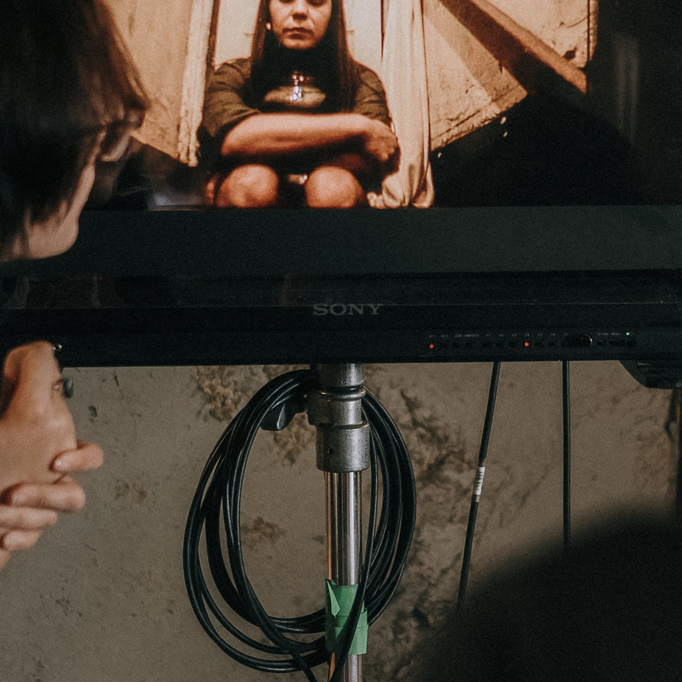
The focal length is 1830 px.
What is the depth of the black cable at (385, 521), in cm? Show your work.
Edge pixels: (299, 370), (299, 671)
Real size ≈ 25.2 cm
Size in pixels = 671 − 370 = 301 px
Depth = focal length × real size / size in pixels = 1830 × 25.2 / 301 = 153.2 cm
